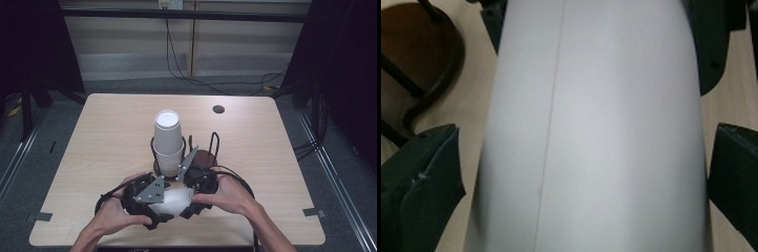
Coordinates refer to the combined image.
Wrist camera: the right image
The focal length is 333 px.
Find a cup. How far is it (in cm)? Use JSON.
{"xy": [595, 127], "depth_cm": 7.4}
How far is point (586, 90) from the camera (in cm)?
7.7
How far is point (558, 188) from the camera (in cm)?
7.1
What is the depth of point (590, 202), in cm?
6.9
